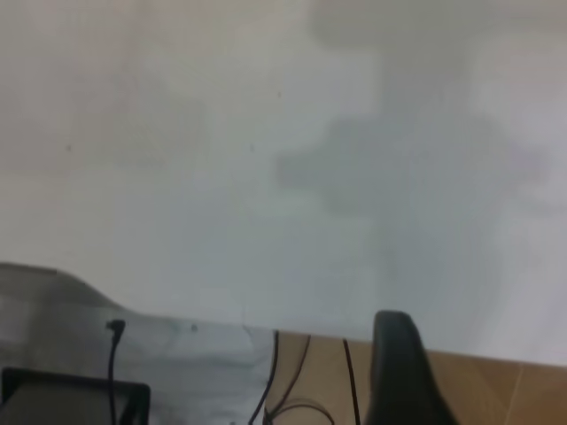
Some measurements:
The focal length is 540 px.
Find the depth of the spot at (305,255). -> about 0.345 m
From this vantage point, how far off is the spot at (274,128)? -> about 0.322 m
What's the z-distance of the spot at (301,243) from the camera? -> about 0.343 m
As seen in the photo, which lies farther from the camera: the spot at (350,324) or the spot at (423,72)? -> the spot at (350,324)
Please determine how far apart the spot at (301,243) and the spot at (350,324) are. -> about 0.066 m
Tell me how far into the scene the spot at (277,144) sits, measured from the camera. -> about 0.324 m
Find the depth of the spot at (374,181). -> about 0.330 m
